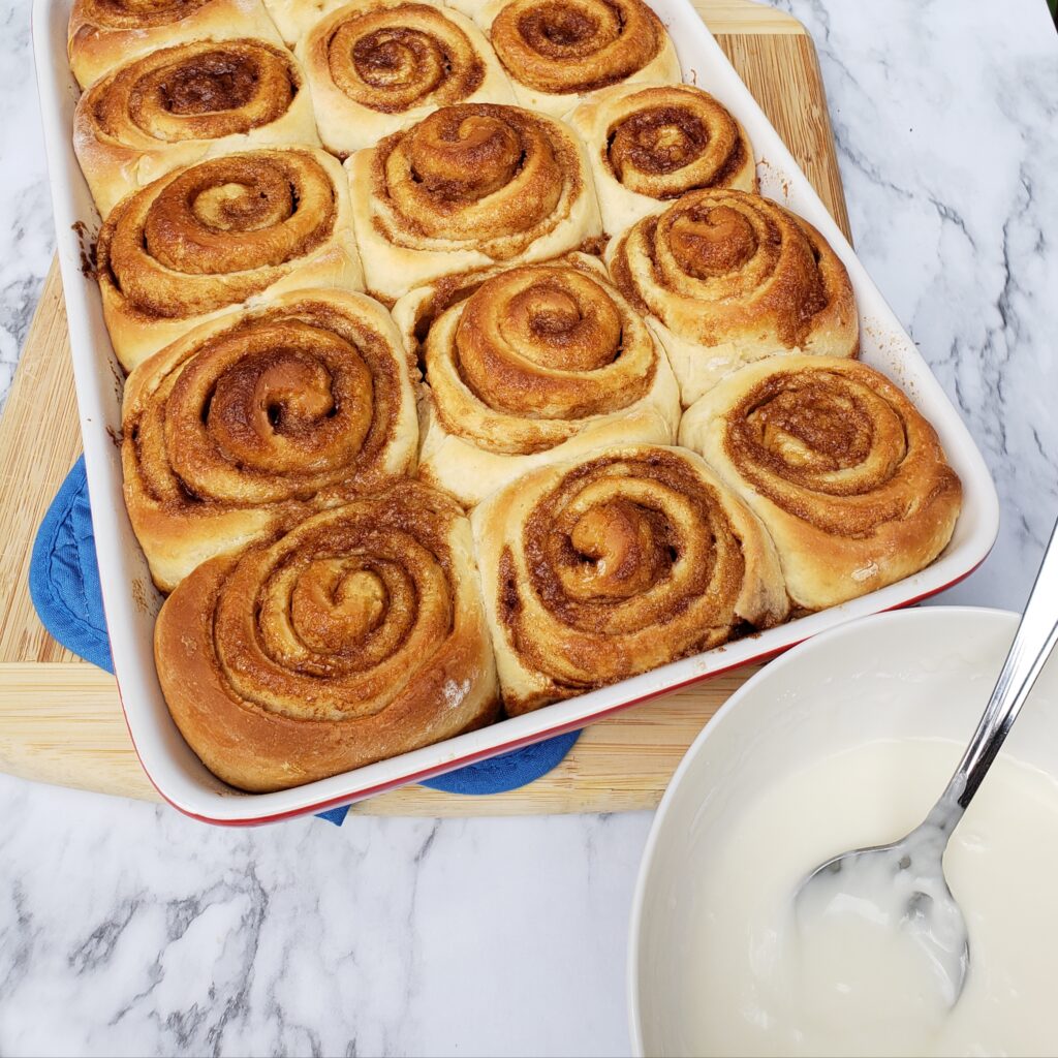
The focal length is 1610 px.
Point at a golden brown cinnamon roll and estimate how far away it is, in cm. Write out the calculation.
Pixel: (329, 644)
Opposite edges: (174, 716), (475, 577)
Apparent size = √((475 − 174)² + (716 − 577)²) = 332 px
Actual size ≈ 8.5 cm
Distance from the camera = focal length × actual size / apparent size = 1610 × 8.5 / 332 = 41.2 cm
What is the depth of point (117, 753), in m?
0.46
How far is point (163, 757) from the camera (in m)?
0.40
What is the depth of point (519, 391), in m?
0.45
